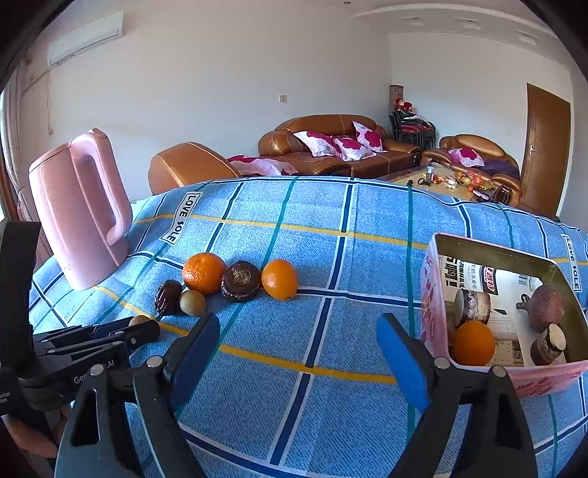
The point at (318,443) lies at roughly 10 centimeters from the camera.
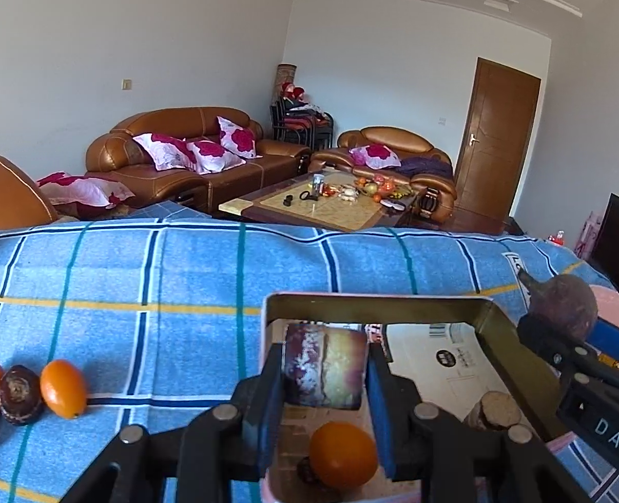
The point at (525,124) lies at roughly 320 centimeters from the camera.
